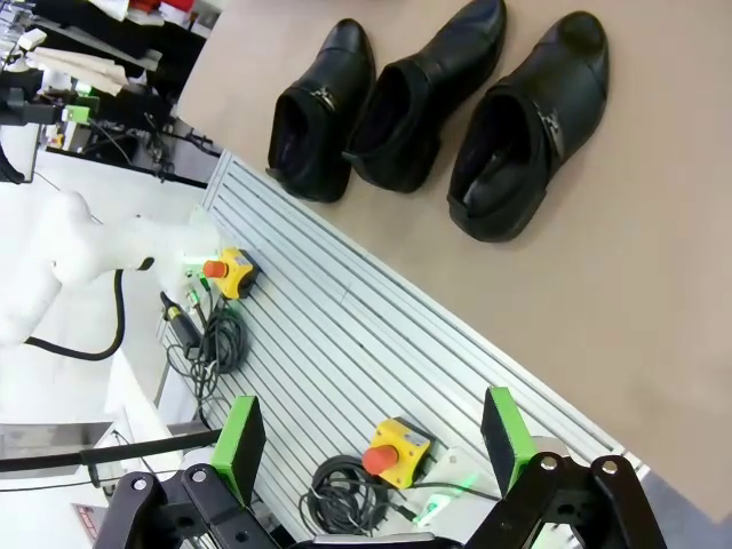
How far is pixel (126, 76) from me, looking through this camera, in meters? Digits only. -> 1.559
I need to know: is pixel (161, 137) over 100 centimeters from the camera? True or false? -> True.
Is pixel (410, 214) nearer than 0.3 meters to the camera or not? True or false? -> False.
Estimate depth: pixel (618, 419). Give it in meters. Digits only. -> 0.325
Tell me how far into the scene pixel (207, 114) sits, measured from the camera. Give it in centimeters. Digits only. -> 76.6
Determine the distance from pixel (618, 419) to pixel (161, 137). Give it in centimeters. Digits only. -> 313.8
